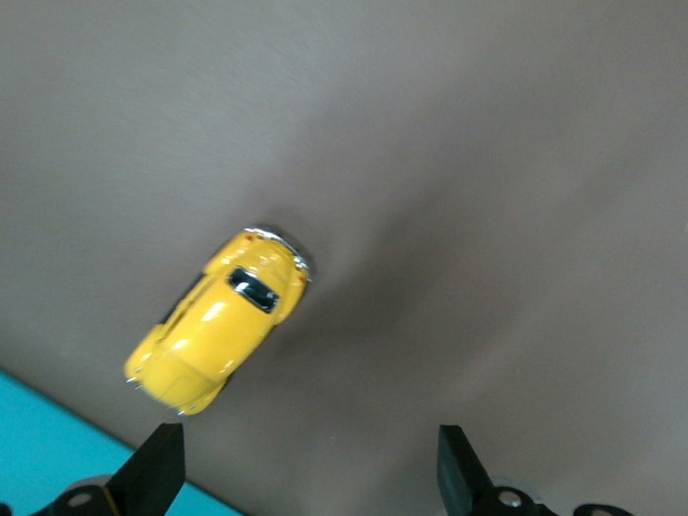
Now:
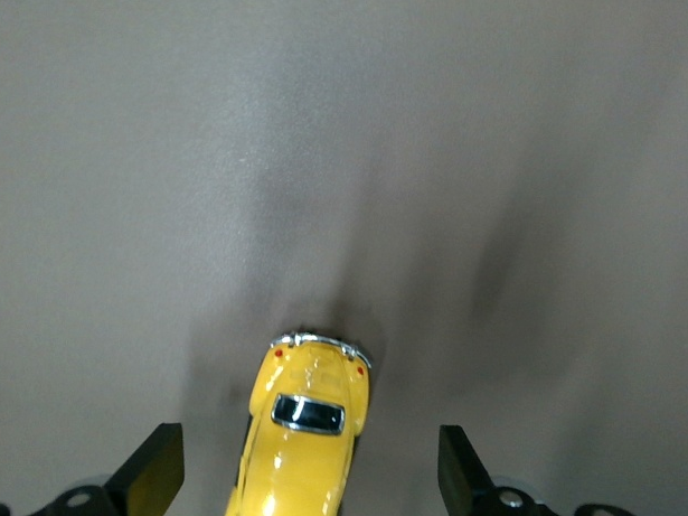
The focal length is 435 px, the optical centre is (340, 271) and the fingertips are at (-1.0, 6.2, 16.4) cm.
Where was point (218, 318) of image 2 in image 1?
[215, 191]
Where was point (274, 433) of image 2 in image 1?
[223, 288]
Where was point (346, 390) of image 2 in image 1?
[285, 287]
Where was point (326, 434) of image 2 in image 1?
[258, 308]
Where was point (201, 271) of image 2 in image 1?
[223, 155]
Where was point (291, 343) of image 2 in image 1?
[261, 235]
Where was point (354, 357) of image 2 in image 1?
[301, 268]
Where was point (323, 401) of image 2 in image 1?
[267, 285]
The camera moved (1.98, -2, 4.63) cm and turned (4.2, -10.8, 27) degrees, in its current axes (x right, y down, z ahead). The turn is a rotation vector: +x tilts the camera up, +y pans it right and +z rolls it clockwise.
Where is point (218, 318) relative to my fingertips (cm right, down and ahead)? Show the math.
Same point in image 1: (215, 191)
Lens distortion: small
With the camera's turn undone = (215, 191) rotated by (-4.2, 10.8, -27) degrees = (284, 269)
Parallax in x = 284 - 218 = 66 px
Pixels from centre = 284 - 340 = -56 px
Depth = (focal length * move right - pixels from centre * move ahead) / parallax = (435 * 1.98 - (-56) * 4.63) / 66 = (861.3 - (-259.28)) / 66 = 1120.58 / 66 = 17.0 cm
Right of the camera = (x - centre x) * depth / focal length = (218 - 340) * 17.0 / 435 = -4.8 cm
Down from the camera = (y - centre y) * depth / focal length = (318 - 271) * 17.0 / 435 = 1.8 cm
From the fingertips = (right, down, depth) - fingertips = (-4.8, 1.8, 17.0) - (-1.0, 6.2, 16.4) = (-3.8, -4.4, 0.6) cm
Between the fingers? no
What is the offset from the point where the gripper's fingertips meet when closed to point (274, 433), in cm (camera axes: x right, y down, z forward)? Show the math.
Same point in image 1: (223, 288)
Lens distortion: small
With the camera's turn undone = (223, 288) rotated by (-4.2, 10.8, -27) degrees = (331, 350)
Parallax in y = 350 - 433 = -83 px
Pixels from centre = 350 - 271 = 79 px
Depth = (focal length * move down - pixels from centre * move ahead) / parallax = (435 * (-2) - 79 * 4.63) / (-83) = (-870 - 365.77) / (-83) = -1235.77 / (-83) = 14.9 cm
Right of the camera = (x - centre x) * depth / focal length = (274 - 340) * 14.9 / 435 = -2.3 cm
Down from the camera = (y - centre y) * depth / focal length = (433 - 271) * 14.9 / 435 = 5.5 cm
From the fingertips = (right, down, depth) - fingertips = (-2.3, 5.5, 14.9) - (-1.0, 6.2, 16.4) = (-1.3, -0.7, -1.5) cm
Between the fingers? yes
